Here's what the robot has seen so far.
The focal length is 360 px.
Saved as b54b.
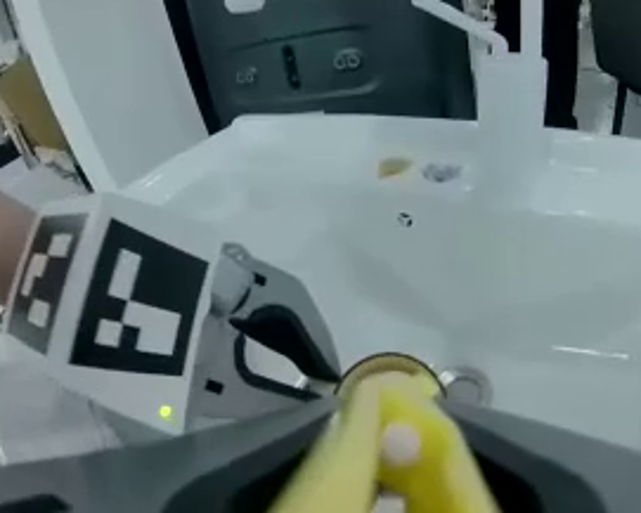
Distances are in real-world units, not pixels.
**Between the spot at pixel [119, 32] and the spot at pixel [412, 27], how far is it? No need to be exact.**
around 541 mm

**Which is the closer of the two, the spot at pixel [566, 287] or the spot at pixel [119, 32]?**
the spot at pixel [566, 287]

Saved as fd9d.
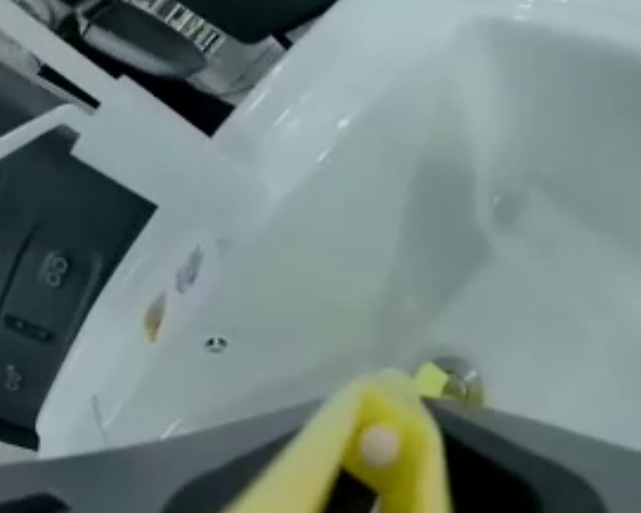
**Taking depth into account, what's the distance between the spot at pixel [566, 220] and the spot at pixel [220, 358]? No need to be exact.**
around 276 mm

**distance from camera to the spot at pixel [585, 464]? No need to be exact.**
around 56 mm

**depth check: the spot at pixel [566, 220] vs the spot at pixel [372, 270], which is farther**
the spot at pixel [372, 270]

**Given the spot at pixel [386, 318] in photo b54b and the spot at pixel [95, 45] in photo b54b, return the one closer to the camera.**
the spot at pixel [386, 318] in photo b54b

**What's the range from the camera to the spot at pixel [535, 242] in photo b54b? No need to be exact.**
around 263 mm

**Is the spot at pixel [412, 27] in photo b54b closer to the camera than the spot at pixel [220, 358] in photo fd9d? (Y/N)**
N

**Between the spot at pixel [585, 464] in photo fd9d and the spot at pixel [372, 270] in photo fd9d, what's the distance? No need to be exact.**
around 209 mm

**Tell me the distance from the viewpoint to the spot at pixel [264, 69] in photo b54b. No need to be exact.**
around 665 mm

